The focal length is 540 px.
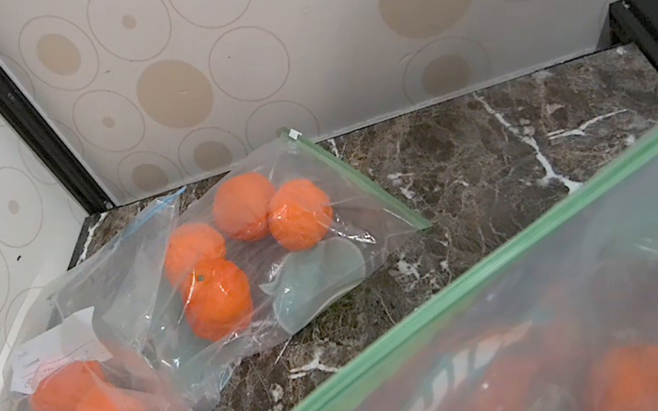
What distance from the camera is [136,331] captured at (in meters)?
0.47

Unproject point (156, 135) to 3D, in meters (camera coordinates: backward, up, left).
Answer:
(-0.755, 0.096, 0.255)

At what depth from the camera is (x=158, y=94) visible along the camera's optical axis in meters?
0.71

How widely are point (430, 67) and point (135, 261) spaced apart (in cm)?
42.7

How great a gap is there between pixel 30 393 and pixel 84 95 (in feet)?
1.26

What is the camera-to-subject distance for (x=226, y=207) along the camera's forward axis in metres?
0.58

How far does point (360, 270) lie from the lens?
0.52 meters

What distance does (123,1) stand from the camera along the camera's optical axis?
61.5cm

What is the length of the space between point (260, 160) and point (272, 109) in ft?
0.47

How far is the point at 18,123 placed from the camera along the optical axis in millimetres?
691

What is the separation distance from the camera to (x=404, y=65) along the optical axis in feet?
2.30

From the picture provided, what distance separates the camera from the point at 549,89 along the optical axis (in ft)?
2.01

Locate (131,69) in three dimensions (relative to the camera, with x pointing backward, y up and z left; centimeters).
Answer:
(-67.9, 17.0, 26.5)

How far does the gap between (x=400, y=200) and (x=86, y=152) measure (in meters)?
0.48

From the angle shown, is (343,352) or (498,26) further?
(498,26)

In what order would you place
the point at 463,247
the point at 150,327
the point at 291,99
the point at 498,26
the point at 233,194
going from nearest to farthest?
the point at 150,327, the point at 463,247, the point at 233,194, the point at 498,26, the point at 291,99

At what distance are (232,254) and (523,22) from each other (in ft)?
1.39

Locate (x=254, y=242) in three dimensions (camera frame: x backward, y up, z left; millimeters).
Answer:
(-615, -39, 90)

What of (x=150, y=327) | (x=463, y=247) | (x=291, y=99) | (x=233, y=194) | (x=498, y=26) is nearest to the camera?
(x=150, y=327)

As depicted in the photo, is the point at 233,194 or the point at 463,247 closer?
the point at 463,247

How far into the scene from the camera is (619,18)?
25.60 inches

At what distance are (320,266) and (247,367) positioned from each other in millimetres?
116

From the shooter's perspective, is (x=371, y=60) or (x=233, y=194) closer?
(x=233, y=194)
